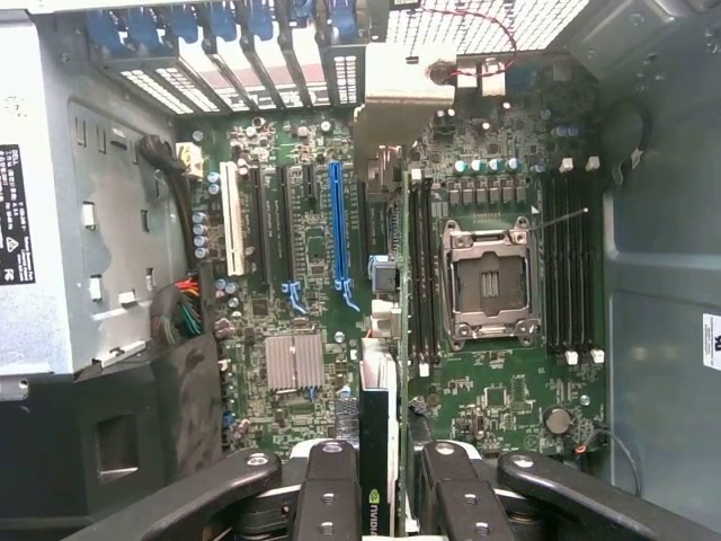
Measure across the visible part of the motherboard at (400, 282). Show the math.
True size ≈ 30.4 cm
Edge pixels: (217, 304), (599, 259)
Size in pixels = √((599 − 217)² + (304 − 259)²) = 385 px
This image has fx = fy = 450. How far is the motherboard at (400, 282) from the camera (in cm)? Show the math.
Distance from the camera = focal length × true size ÷ size in pixels = 450 × 30.4 ÷ 385 = 35.5 cm
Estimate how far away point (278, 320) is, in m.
0.352
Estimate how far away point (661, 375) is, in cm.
28.8
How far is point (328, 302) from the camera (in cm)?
35.2
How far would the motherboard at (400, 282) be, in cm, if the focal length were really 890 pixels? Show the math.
Distance from the camera = focal length × true size ÷ size in pixels = 890 × 30.4 ÷ 385 = 70.3 cm
